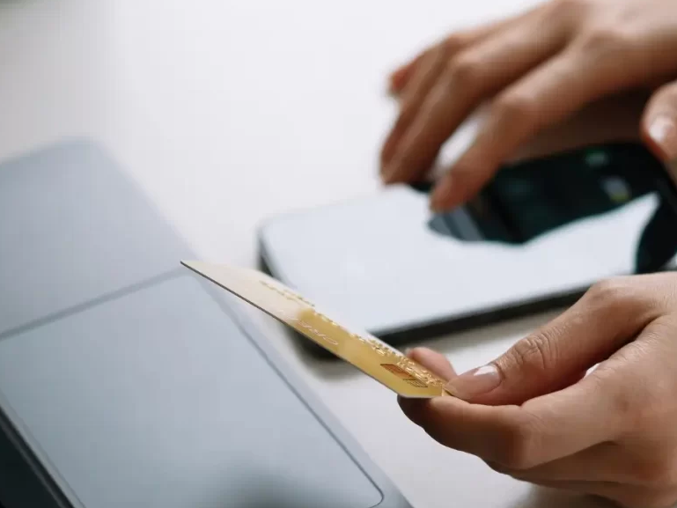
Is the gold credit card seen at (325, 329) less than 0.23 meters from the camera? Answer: no
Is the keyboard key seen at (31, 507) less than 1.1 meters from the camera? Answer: yes
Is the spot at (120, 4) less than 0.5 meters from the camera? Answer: no
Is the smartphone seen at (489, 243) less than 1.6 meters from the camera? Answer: yes
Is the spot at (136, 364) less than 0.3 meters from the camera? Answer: no
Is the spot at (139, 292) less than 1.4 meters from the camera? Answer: yes
